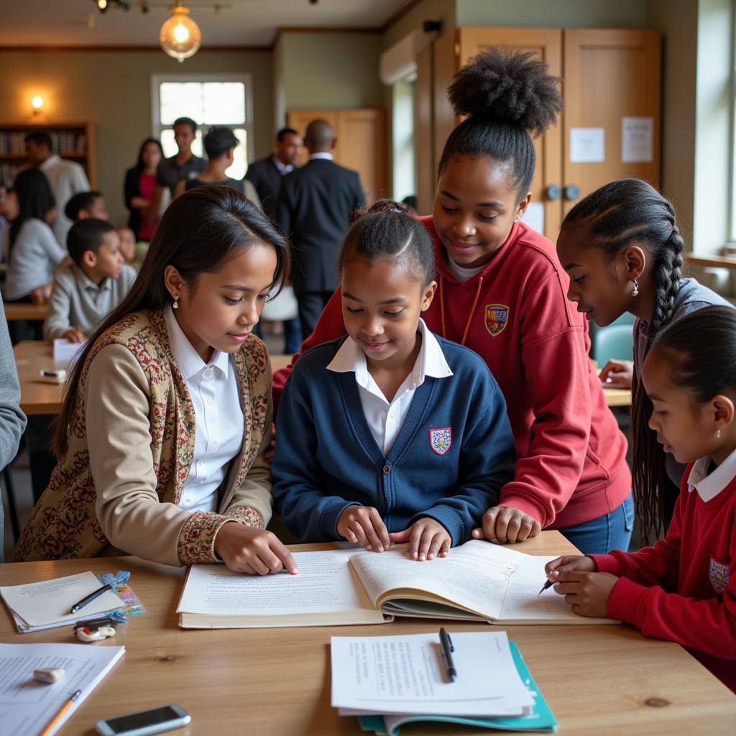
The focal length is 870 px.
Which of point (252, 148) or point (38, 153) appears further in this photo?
point (252, 148)

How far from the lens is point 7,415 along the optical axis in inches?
59.1

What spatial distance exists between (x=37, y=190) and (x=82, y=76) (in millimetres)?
4061

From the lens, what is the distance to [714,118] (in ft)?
15.0

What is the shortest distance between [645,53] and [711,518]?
4.44m

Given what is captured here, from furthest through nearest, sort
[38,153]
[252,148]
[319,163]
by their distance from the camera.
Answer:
[252,148] > [38,153] > [319,163]

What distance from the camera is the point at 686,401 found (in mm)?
1129

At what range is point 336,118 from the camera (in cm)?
849

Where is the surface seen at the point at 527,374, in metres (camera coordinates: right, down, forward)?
(0.29, 0.01, 1.61)

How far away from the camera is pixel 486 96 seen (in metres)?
1.70

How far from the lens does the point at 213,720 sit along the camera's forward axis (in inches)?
35.2

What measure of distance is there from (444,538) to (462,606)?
210 mm

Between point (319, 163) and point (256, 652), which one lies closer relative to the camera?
point (256, 652)

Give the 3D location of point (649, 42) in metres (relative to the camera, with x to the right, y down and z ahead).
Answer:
(1.59, -1.84, 4.95)

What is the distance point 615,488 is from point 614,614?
0.65m

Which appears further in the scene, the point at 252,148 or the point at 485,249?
the point at 252,148

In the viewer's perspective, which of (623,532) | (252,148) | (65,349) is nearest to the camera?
(623,532)

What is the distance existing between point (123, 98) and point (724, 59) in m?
7.58

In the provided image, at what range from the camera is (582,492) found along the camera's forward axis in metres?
1.69

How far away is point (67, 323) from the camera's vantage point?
3.71 meters

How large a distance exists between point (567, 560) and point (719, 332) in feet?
1.21

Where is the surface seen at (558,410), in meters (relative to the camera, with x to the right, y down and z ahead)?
(0.34, 0.08, 1.54)

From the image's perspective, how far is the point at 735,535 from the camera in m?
1.10
